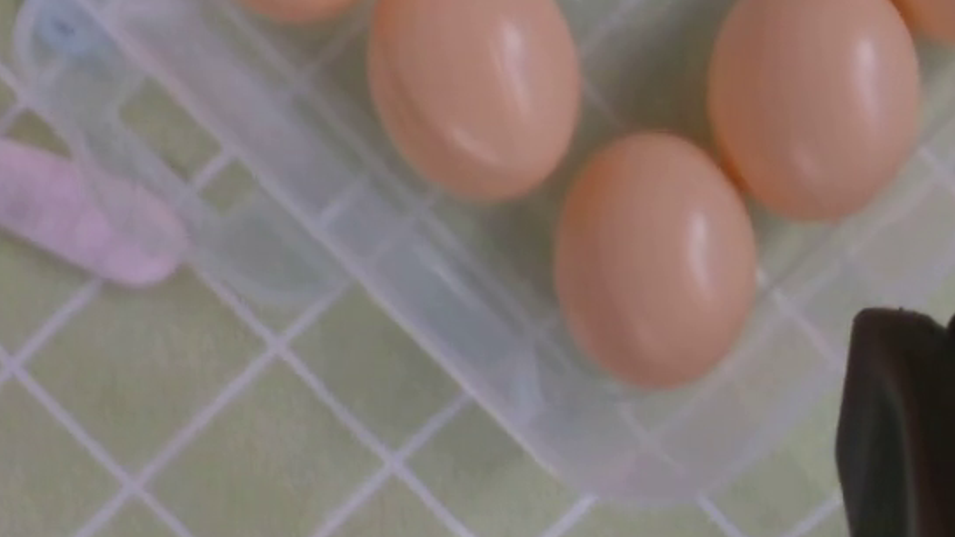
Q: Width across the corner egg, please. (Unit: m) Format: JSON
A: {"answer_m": 0.044}
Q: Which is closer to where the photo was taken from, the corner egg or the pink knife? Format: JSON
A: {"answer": "corner egg"}
